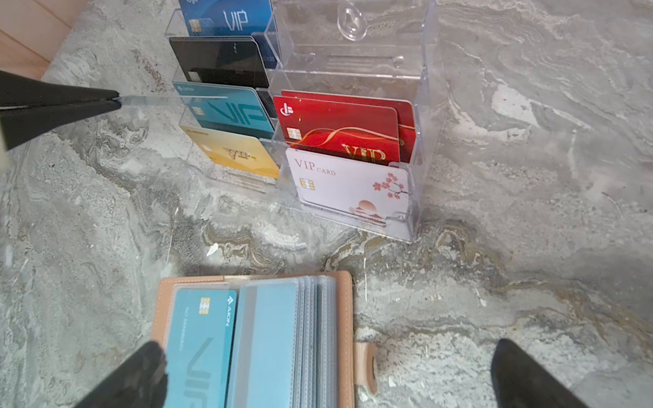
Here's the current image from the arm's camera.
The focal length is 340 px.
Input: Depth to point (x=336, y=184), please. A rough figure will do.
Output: 23 cm
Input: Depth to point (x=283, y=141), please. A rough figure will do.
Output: 24 cm
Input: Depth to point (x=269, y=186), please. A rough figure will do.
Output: 29 cm
